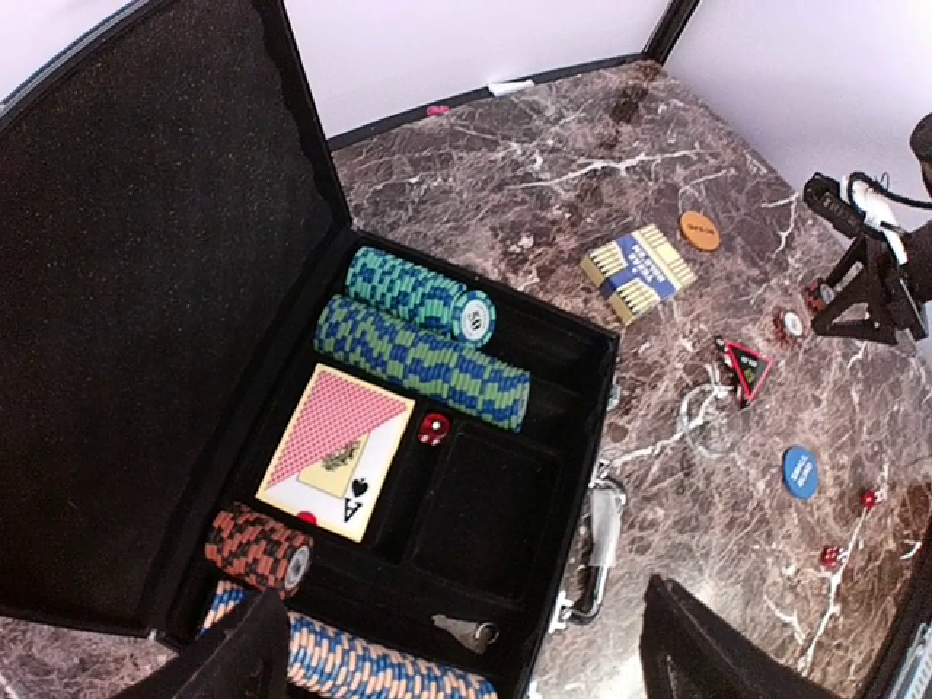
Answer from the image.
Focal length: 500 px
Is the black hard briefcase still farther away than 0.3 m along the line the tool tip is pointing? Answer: no
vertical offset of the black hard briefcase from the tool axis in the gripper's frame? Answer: Looks like 0.051 m up.
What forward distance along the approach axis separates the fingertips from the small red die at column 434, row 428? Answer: 0.197 m along the approach axis.
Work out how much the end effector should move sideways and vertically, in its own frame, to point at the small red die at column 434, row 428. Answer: Go 0.015 m left and 0.080 m down.
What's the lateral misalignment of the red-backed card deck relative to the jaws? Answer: 0.075 m left.
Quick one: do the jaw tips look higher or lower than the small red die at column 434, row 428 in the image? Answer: The jaw tips are lower in the image.
